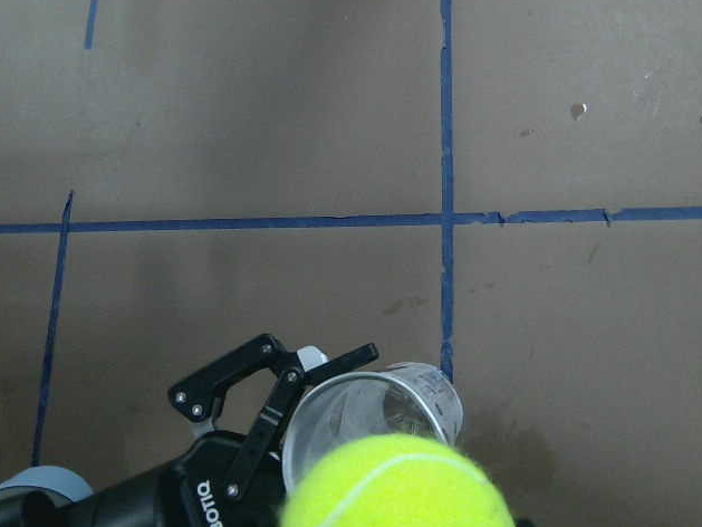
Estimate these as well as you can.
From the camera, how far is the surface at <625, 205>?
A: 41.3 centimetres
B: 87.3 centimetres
A: 41.3 centimetres
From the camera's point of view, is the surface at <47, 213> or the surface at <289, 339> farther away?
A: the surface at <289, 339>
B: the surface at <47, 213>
B: the surface at <47, 213>
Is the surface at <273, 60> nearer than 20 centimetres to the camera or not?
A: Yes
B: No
B: No
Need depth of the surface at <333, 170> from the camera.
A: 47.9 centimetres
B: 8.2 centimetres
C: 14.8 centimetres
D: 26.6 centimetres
A: 47.9 centimetres
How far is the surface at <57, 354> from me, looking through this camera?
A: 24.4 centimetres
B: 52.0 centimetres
B: 52.0 centimetres
